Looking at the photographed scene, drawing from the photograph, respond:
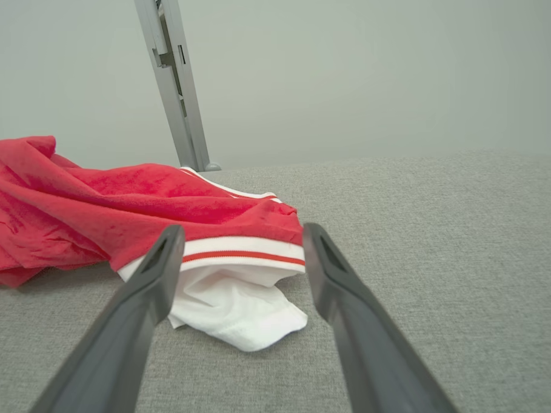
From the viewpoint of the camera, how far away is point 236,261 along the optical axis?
0.172 metres

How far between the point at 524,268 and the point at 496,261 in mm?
16

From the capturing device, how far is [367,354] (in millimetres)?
67

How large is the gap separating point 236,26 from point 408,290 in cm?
55.1

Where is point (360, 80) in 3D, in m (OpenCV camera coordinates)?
(0.167, -0.251, 0.628)

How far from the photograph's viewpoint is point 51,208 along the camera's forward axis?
17.8 cm

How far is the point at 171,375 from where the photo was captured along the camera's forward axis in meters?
0.165

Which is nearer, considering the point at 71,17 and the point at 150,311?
the point at 150,311

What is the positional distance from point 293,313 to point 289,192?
0.163 meters

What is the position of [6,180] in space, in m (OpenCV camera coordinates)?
(-0.190, -0.019, 0.186)

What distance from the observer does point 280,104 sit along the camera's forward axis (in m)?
0.645

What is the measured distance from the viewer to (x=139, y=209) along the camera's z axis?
7.56 inches

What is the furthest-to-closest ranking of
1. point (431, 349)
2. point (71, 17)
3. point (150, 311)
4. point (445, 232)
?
point (71, 17) > point (445, 232) > point (431, 349) > point (150, 311)

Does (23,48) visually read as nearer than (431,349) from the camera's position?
No

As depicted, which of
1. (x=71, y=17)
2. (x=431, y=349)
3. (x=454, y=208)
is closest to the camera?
(x=431, y=349)

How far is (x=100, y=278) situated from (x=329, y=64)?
0.567m

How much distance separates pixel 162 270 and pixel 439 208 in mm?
274

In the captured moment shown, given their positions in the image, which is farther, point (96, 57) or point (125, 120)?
point (125, 120)

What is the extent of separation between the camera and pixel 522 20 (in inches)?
23.05

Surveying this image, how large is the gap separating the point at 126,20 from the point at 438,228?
629 millimetres

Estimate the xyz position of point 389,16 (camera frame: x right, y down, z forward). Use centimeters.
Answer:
(20.4, -34.3, 57.0)

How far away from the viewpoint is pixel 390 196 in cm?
31.1

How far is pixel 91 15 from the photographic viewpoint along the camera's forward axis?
532 mm
